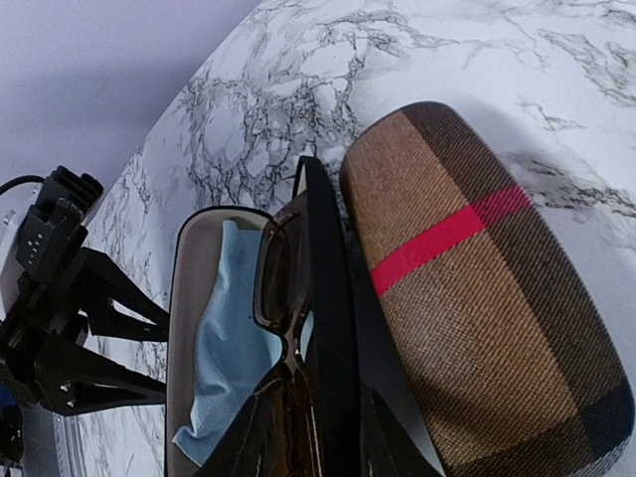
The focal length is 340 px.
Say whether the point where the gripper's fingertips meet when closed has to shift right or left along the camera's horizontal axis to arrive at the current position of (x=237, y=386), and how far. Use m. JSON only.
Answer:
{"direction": "left", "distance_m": 0.034}

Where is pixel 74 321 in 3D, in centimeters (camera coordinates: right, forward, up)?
(-15.9, 18.8, -5.7)

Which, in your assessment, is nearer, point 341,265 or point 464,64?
point 341,265

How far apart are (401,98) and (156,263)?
241 millimetres

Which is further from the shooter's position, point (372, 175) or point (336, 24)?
point (336, 24)

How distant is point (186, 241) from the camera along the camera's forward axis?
173 millimetres

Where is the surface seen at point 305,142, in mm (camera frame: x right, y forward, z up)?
(-3, 221, 62)

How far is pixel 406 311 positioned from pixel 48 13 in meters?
0.564

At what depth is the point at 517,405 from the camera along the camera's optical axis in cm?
7.0

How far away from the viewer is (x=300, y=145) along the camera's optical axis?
0.730ft

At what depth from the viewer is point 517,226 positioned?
3.48 inches

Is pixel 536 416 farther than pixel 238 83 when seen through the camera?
No

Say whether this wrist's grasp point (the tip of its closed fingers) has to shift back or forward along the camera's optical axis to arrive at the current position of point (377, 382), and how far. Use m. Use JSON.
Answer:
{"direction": "forward", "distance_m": 0.040}

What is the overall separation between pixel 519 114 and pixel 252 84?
0.244 meters

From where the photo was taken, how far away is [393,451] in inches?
2.47

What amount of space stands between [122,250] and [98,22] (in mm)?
337

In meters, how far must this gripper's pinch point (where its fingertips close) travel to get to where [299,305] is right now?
0.045

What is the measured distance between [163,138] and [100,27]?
212mm

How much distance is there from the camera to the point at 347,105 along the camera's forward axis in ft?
0.686

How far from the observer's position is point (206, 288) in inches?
6.60

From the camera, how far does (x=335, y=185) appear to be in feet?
0.619

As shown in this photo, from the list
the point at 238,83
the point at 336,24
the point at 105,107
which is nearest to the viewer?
the point at 336,24

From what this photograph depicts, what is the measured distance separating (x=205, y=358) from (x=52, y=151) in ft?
1.673

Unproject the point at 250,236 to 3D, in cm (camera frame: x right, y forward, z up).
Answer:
(-3.2, 18.2, 0.0)

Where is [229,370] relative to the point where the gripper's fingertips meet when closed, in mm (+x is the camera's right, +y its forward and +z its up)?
(-38, 51, -9)

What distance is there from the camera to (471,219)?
0.096 m

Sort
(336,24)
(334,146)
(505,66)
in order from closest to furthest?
(505,66) → (334,146) → (336,24)
